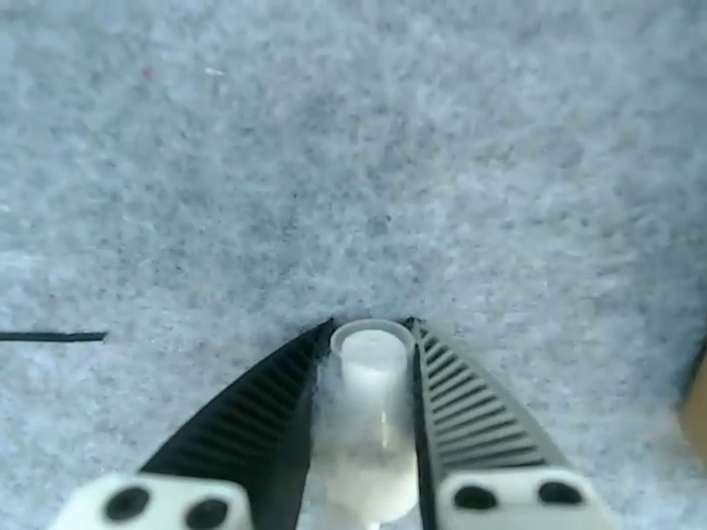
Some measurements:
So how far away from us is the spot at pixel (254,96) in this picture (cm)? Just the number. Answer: 8.7
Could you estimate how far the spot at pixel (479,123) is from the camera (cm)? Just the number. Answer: 8.8
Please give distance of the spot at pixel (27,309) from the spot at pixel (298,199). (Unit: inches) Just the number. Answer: 2.9
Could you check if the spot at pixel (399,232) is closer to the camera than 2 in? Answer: No.
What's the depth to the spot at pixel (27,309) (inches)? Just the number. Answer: 4.7
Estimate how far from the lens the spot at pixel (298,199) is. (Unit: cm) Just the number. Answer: 9.8
